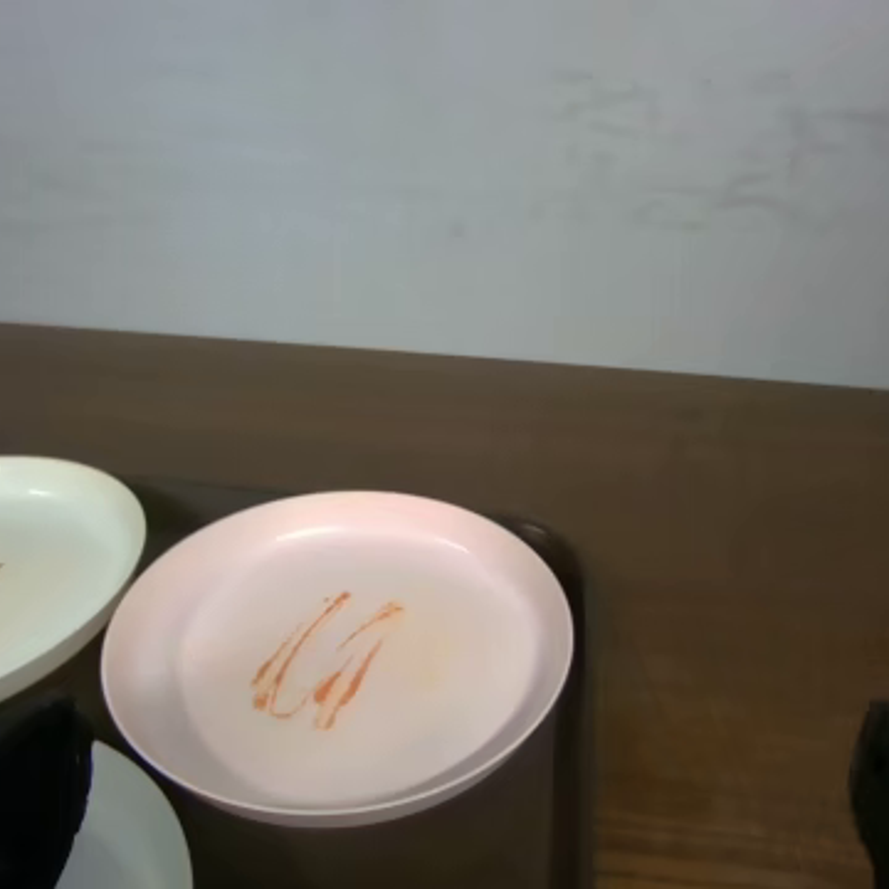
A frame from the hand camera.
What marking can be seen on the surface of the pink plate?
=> The pink plate has reddish-orange streaks smeared across it.
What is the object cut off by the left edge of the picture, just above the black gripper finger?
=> It is a white round plate with a raised rim.
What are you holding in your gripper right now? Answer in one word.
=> Nothing
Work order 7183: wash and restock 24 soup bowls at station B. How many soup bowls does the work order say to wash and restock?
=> The work order says to wash and restock 24 soup bowls.
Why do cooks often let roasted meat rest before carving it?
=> Resting helps the meat hold on to its juices, so less liquid runs out when it is cut.
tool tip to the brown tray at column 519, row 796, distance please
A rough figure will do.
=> 207mm
